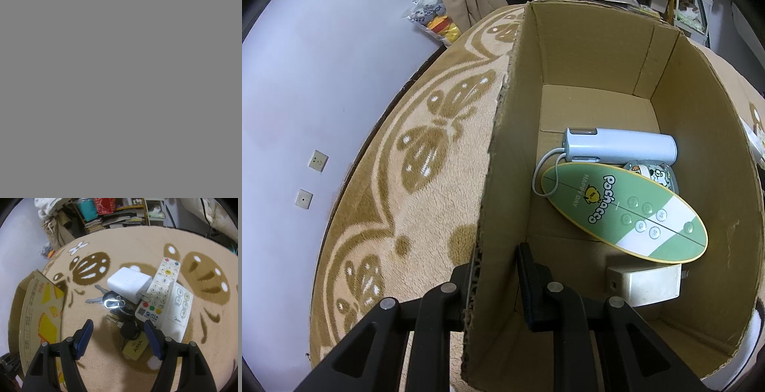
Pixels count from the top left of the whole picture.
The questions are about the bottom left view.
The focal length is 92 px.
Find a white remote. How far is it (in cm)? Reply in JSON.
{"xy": [160, 290], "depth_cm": 14.2}
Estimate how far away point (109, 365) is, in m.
0.12
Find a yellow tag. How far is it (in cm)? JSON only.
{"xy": [136, 347], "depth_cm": 12.8}
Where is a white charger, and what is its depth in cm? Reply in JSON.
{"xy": [129, 283], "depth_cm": 14.1}
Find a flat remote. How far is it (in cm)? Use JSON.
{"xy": [178, 305], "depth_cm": 11.6}
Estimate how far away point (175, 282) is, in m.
0.12
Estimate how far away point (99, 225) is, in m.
0.76
